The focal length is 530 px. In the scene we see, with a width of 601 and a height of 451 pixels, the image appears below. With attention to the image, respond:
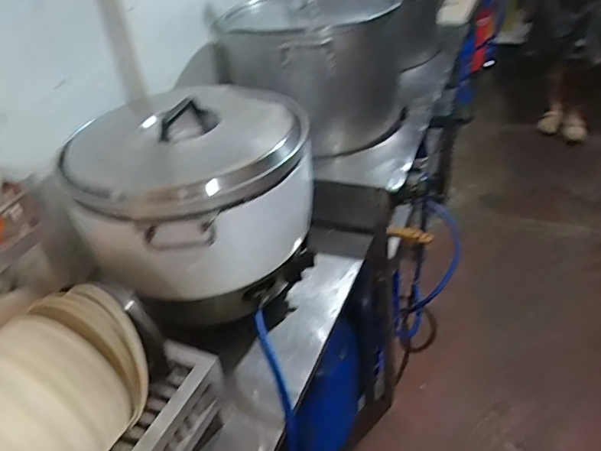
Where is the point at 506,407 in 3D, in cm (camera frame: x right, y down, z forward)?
(64.6, 56.9, 165.2)

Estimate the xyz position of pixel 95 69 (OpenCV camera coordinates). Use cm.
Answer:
(-48.1, -36.7, 123.6)

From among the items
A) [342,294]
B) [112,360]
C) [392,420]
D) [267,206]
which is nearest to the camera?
[112,360]

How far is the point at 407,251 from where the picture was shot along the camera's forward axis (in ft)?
6.991

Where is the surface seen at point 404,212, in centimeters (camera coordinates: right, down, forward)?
(31.7, -3.8, 159.9)

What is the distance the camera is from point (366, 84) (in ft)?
5.088

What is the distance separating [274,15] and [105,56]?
668mm

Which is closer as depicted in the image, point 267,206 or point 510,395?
point 267,206

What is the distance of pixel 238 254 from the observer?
41.70 inches

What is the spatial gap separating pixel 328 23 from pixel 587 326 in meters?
1.317

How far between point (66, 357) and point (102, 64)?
80.9 centimetres

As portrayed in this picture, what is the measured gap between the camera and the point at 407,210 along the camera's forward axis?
1.599 meters

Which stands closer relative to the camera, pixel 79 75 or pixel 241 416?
pixel 241 416

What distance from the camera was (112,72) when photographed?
1281 millimetres

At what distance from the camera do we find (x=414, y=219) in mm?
2364

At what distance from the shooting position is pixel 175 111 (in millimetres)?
1076

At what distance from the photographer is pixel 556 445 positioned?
1.541 meters

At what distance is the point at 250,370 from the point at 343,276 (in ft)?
1.046

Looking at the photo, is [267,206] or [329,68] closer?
[267,206]

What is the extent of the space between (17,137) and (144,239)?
47.1 centimetres

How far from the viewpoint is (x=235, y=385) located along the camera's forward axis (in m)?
1.070

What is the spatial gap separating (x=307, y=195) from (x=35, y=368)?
665 millimetres

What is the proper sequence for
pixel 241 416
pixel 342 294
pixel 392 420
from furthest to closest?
pixel 392 420 → pixel 342 294 → pixel 241 416
